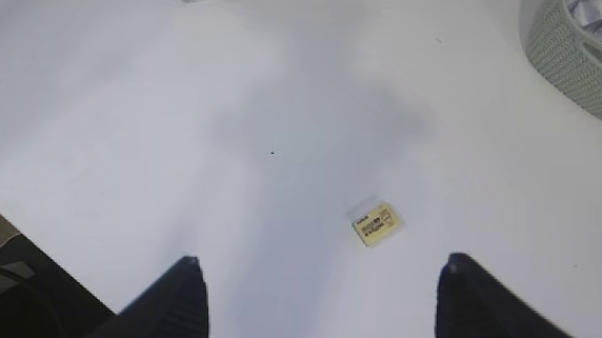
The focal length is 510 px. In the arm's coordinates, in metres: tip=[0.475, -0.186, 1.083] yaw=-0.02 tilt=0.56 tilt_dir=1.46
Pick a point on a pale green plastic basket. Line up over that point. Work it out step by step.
Pale green plastic basket: at (598, 76)
Spot straight below the gripper: (294, 240)
Offset right in the image ≈ 0.226 m
Offset up in the image ≈ 0.121 m
Image right, in the arm's axes = (cos(yaw), sin(yaw)) = (cos(-0.02), sin(-0.02)) = (1.000, -0.020)
Image up, in the arm's axes = (-sin(yaw), cos(yaw)) = (0.020, 1.000)
Move = offset right * image right + offset up * image up = 0.226 * (1.000, -0.020) + 0.121 * (0.020, 1.000) = (0.228, 0.116) m
Target = tip + move = (0.475, -0.186) + (0.228, 0.116) = (0.703, -0.070) m
Length of the move = sqrt(0.228^2 + 0.116^2) = 0.256 m
Lined up already (within 0.02 m)? 0.256 >= 0.02, so no
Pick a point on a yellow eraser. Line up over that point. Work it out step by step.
Yellow eraser: at (380, 222)
Spot straight below the gripper: (294, 240)
Offset right in the image ≈ 0.069 m
Offset up in the image ≈ 0.013 m
Image right, in the arm's axes = (cos(yaw), sin(yaw)) = (cos(-0.02), sin(-0.02)) = (1.000, -0.020)
Image up, in the arm's axes = (-sin(yaw), cos(yaw)) = (0.020, 1.000)
Move = offset right * image right + offset up * image up = 0.069 * (1.000, -0.020) + 0.013 * (0.020, 1.000) = (0.069, 0.012) m
Target = tip + move = (0.475, -0.186) + (0.069, 0.012) = (0.544, -0.174) m
Length of the move = sqrt(0.069^2 + 0.012^2) = 0.070 m
Lined up already (within 0.02 m)? 0.070 >= 0.02, so no
